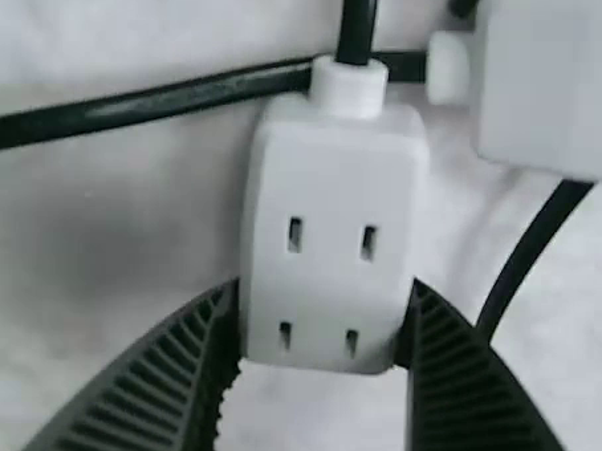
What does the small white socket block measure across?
3.1 cm
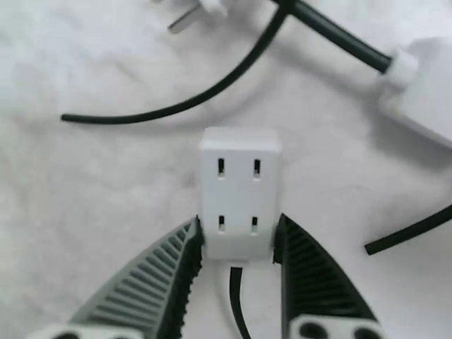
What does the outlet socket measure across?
2.6 cm
